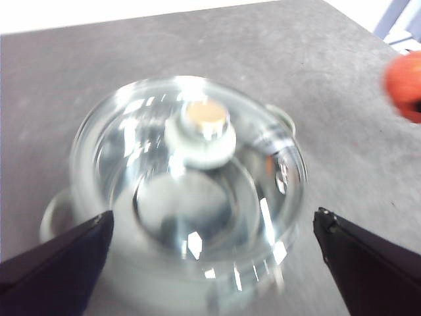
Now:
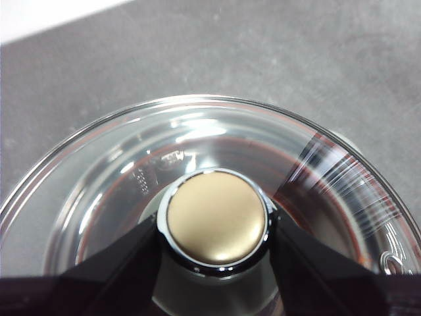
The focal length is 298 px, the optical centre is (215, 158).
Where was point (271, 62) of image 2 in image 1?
[240, 78]
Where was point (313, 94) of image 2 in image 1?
[269, 103]
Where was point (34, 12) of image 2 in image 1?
[55, 11]
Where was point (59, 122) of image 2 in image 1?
[67, 94]
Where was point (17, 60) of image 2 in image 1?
[34, 45]
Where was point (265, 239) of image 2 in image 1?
moved
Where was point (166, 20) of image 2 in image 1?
[160, 37]
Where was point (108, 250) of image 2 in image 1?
on the gripper
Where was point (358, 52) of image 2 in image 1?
[305, 81]
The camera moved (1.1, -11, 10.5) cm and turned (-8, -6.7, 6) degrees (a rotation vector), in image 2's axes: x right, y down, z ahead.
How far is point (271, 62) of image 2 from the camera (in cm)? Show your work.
In image 1: (240, 78)
Lens distortion: small
With the camera's turn undone = (240, 78) rotated by (8, 6.7, -6) degrees = (266, 25)
Parallax in y = 25 - 62 = -37 px
Pixels from centre = 25 - 158 = -133 px
Depth = (focal length · move down - pixels from centre · move ahead) / parallax = (298 · (-11) - (-133) · 10.5) / (-37) = (-3278 - (-1396.5)) / (-37) = -1881.5 / (-37) = 50.9 cm
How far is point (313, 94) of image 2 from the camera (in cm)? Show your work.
In image 1: (269, 103)
Lens distortion: small
With the camera's turn undone = (269, 103) rotated by (8, 6.7, -6) degrees = (300, 49)
Parallax in y = 49 - 94 = -45 px
Pixels from centre = 49 - 158 = -109 px
Depth = (focal length · move down - pixels from centre · move ahead) / parallax = (298 · (-11) - (-109) · 10.5) / (-45) = (-3278 - (-1144.5)) / (-45) = -2133.5 / (-45) = 47.4 cm
